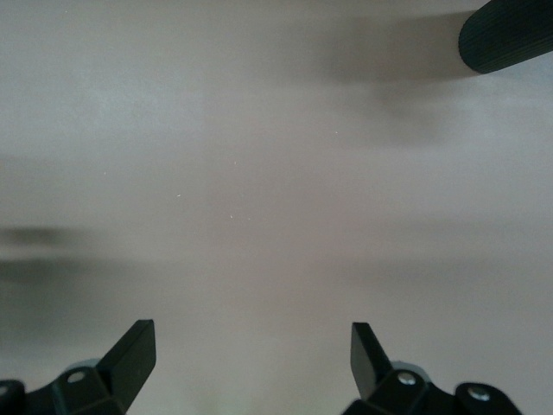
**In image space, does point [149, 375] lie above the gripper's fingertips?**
no

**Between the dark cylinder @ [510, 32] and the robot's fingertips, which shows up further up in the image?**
the dark cylinder @ [510, 32]

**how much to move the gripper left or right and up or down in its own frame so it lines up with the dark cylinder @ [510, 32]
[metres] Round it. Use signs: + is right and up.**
[0.28, 0.24]

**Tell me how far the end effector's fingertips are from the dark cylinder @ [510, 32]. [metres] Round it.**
0.45

